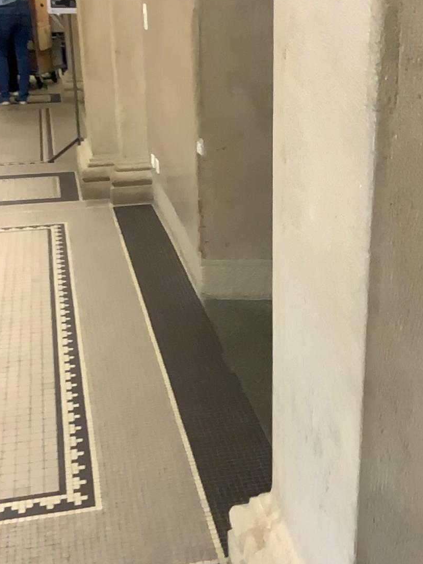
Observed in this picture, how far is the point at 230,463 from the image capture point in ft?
8.60

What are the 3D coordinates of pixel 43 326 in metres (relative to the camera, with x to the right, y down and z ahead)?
(-0.72, 0.19, 3.60)

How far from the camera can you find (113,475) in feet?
8.46

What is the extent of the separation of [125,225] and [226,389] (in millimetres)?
2090

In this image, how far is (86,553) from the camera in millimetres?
2238

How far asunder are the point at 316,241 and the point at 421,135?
1.13 feet

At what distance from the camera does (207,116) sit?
3.63 m

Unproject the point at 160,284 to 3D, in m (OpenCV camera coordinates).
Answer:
(-0.25, 0.01, 4.02)

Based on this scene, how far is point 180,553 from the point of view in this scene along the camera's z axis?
2.23 meters

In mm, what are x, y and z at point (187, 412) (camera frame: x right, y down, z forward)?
(-82, 454, 2896)

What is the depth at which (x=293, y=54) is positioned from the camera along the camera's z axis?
4.88 ft

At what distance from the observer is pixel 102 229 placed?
4.88 metres

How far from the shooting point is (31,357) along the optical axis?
3326 mm

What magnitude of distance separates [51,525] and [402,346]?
55.6 inches

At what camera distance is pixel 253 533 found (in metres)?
1.98
